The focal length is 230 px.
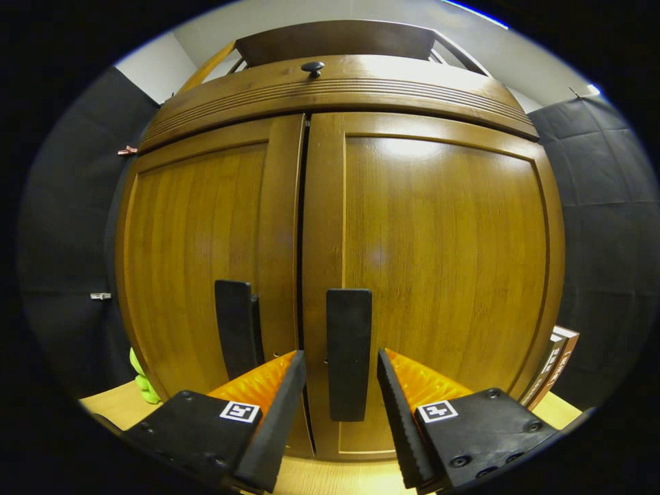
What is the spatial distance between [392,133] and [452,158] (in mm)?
60

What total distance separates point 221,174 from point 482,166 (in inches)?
9.86

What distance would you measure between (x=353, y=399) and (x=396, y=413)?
0.269 ft

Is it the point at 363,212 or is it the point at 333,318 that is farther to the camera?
the point at 363,212

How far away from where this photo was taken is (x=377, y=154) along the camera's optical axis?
0.171 meters

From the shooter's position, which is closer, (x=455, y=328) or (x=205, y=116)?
(x=455, y=328)

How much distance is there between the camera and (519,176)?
15.3cm

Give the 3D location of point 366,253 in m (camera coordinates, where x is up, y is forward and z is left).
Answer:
(-0.005, 0.169, -0.029)

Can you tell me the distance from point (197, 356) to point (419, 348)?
0.759ft

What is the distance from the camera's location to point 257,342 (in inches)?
6.20

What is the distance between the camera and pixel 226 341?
5.76 inches

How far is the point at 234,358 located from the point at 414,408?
0.141 m

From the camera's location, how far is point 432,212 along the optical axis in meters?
0.164

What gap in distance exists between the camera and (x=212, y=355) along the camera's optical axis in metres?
0.184

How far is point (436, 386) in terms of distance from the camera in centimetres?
8.0

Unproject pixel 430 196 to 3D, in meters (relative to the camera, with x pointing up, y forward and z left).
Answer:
(0.049, 0.165, -0.082)

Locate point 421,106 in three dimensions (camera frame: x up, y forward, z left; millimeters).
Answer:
(162, 166, -89)

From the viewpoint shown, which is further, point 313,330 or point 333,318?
point 313,330

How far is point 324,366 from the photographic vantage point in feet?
0.550

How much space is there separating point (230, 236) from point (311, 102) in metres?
0.169

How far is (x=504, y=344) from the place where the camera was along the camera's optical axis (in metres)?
0.149
